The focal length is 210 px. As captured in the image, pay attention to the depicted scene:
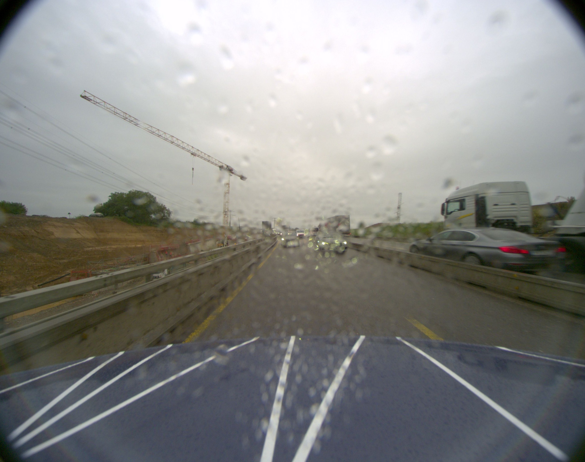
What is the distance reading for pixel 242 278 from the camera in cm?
744

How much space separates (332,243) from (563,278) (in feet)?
32.3

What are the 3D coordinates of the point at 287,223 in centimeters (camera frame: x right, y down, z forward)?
(-159, -265, 5733)

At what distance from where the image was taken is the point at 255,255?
1083cm

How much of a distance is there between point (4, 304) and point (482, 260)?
47059 millimetres

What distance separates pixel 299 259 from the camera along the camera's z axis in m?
11.7

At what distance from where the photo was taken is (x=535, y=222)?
7.97m

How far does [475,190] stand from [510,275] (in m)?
5.62

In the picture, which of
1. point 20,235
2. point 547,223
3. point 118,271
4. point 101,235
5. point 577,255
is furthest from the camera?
point 101,235

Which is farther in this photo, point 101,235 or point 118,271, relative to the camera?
point 101,235

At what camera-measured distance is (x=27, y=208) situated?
194ft

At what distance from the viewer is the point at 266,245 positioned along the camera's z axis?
15.2 metres

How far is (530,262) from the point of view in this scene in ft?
15.8

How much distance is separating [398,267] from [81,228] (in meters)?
85.8

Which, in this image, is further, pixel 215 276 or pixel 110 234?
pixel 110 234

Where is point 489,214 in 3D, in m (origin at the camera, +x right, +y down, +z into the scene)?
(8.40, -0.80, 8.80)

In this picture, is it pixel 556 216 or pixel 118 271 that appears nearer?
pixel 556 216

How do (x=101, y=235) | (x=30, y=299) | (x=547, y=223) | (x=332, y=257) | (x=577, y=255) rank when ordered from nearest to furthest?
(x=577, y=255) < (x=547, y=223) < (x=332, y=257) < (x=30, y=299) < (x=101, y=235)

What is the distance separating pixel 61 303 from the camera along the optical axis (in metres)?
2.40

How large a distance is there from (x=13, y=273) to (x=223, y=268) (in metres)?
55.9

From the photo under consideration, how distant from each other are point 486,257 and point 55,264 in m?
65.6

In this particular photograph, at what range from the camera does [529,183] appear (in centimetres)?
796

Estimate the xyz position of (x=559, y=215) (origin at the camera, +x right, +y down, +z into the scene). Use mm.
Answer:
(10208, -685, 7884)
